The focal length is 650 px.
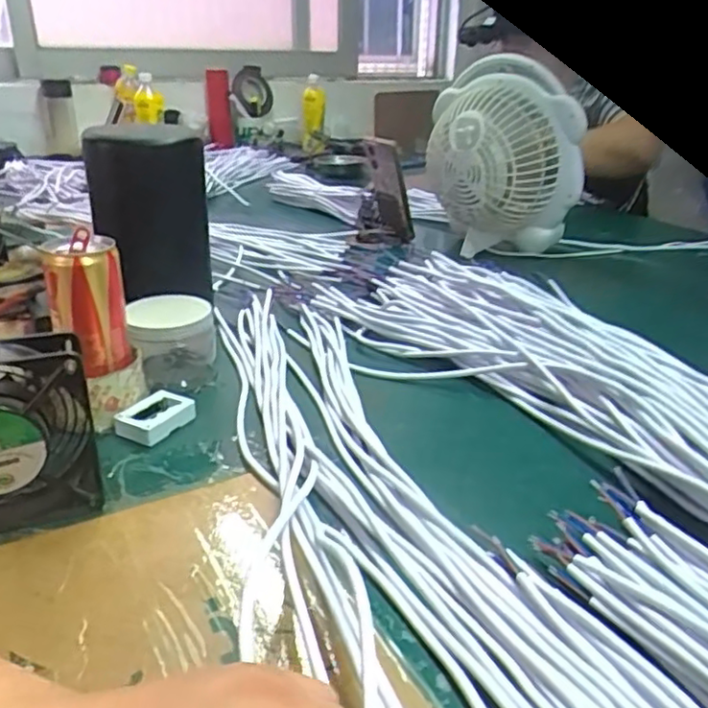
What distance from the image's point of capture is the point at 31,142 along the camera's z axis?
1.646m

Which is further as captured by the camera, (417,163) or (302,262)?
(417,163)

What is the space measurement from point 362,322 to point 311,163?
989 mm

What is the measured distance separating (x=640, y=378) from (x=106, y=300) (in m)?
0.432

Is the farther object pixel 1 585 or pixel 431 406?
pixel 431 406

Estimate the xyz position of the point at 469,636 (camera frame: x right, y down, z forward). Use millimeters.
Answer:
(63, 153, 354)

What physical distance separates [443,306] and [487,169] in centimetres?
25.8

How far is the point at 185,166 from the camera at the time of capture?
656 millimetres

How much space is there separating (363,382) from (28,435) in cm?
31.3

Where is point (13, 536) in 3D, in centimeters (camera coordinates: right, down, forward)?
(-22.3, 12.0, 42.7)

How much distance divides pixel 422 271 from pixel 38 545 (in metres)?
0.517

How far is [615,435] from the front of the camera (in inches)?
19.47

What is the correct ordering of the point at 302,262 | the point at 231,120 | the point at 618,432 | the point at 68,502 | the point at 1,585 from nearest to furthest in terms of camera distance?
the point at 1,585 < the point at 68,502 < the point at 618,432 < the point at 302,262 < the point at 231,120

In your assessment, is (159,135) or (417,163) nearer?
(159,135)

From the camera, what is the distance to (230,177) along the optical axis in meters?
1.388

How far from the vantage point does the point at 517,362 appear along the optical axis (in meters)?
0.594

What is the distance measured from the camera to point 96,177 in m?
0.656

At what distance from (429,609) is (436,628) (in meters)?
0.012

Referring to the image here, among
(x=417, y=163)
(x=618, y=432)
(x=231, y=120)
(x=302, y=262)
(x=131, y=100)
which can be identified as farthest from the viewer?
(x=231, y=120)

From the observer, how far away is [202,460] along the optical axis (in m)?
0.507

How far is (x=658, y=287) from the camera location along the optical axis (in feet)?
3.301

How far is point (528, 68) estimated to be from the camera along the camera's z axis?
0.856 metres

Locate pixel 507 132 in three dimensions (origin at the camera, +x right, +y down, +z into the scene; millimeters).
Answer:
(200, -287, 847)
